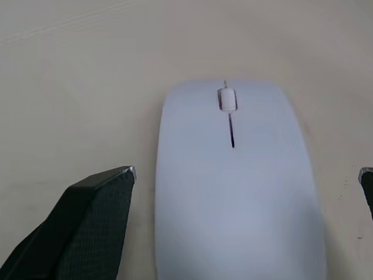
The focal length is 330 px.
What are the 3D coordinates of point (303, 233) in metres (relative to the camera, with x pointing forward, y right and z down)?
(0.111, 0.041, 0.032)

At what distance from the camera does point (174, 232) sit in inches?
4.43

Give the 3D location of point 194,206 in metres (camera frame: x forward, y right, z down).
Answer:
(0.116, 0.003, 0.023)

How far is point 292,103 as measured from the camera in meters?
0.165

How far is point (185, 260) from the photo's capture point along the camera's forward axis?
0.108 m

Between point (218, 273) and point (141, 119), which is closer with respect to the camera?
point (218, 273)

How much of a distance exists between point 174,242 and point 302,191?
0.049 m

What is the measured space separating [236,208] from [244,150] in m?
0.025

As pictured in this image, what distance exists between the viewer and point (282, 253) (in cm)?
10.7

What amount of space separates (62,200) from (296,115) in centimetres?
12.1

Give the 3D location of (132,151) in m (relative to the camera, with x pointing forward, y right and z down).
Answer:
(0.150, -0.024, 0.005)

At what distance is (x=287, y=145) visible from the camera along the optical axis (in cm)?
13.0

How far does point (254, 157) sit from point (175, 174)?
3.1 cm

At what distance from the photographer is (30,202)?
0.136 meters

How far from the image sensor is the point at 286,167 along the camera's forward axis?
124mm

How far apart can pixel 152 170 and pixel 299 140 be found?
63 millimetres

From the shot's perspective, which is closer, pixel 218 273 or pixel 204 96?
pixel 218 273

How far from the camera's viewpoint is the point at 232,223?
113mm

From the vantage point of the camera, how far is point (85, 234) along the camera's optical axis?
0.068 meters

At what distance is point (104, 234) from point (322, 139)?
11.0 cm

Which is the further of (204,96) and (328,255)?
(204,96)
